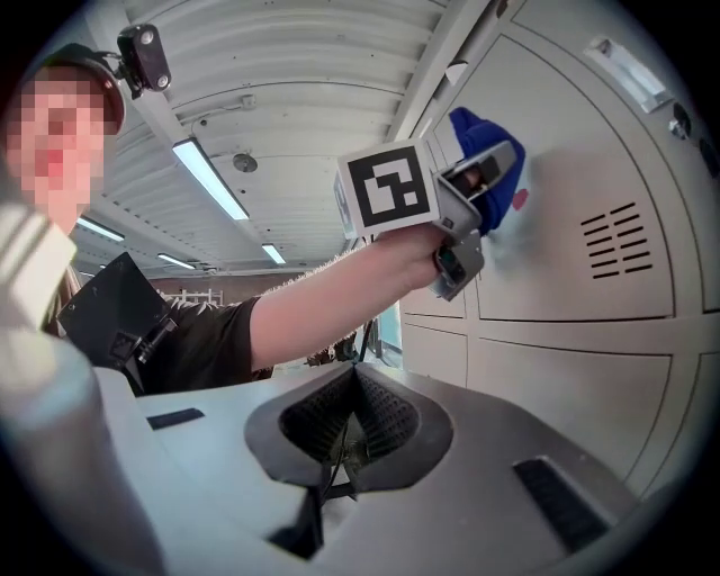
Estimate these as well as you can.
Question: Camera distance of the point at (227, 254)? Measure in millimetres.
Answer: approx. 3467 millimetres

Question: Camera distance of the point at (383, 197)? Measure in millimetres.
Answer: approx. 116 millimetres

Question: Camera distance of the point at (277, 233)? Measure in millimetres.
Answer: approx. 2959 millimetres

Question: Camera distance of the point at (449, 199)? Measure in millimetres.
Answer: approx. 113 millimetres

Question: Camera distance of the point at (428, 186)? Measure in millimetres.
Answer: approx. 108 millimetres

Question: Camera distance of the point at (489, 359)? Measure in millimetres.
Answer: approx. 220 millimetres

